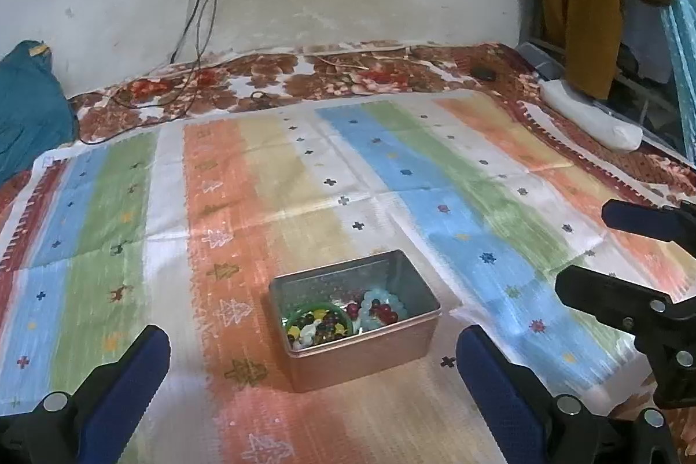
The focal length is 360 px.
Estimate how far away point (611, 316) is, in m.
0.10
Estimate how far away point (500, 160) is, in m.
0.65
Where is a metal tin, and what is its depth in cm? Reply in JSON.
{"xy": [371, 352], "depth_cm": 29.4}
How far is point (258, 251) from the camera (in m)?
0.46
